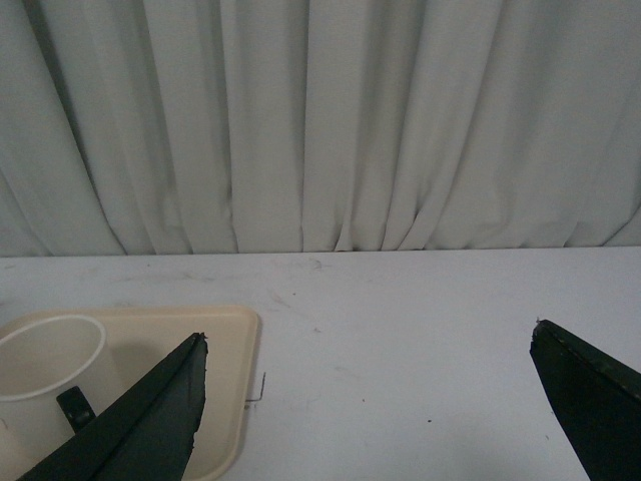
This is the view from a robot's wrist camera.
Along the camera's viewing axis, how much farther is point column 483, row 234 than point column 454, row 373?
Something like 19.2 cm.
Let me know the depth of point column 617, row 103.
Depth: 48.6 cm.
From where this photo was taken, how far away is point column 333, row 423?
Somewhere near 37.3 cm.
Tell me the depth offset from point column 299, row 449 to point column 600, row 82.
The gap is 12.1 cm.
How far away does point column 276, row 46 sit from the point where this was shot?
44.4 cm.
How far from point column 483, row 234 is point column 617, row 103?
About 23.4 cm apart.
